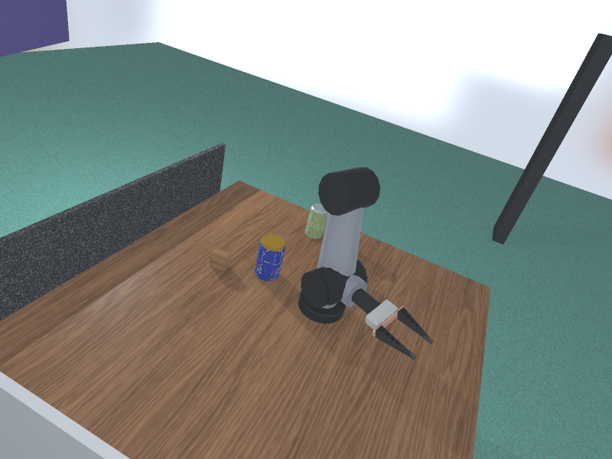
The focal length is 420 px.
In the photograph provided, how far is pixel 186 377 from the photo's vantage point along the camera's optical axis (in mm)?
984

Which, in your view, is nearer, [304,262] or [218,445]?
[218,445]

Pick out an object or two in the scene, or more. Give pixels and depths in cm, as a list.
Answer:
- jar (270, 257): 127.4 cm
- can (316, 221): 154.7 cm
- block (219, 258): 131.0 cm

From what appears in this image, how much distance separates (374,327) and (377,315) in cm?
3.2

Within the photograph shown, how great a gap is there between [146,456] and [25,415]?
23.0 cm

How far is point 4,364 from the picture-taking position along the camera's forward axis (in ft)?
3.002

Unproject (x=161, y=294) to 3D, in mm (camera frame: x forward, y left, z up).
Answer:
(1188, 409, -182)

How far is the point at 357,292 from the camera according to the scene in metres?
1.146

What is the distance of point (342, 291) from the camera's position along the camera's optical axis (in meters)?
1.143

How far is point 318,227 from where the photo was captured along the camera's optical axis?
61.50 inches

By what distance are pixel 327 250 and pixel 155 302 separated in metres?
0.494

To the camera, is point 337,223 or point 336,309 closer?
point 337,223

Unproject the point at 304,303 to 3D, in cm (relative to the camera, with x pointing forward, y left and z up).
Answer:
(123.2, 0.3, -21.6)

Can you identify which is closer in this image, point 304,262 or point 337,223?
point 337,223

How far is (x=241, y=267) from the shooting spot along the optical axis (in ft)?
4.468

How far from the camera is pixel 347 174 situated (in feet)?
3.425

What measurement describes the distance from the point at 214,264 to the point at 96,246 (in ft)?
1.261

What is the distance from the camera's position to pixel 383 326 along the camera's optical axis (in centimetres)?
108.4
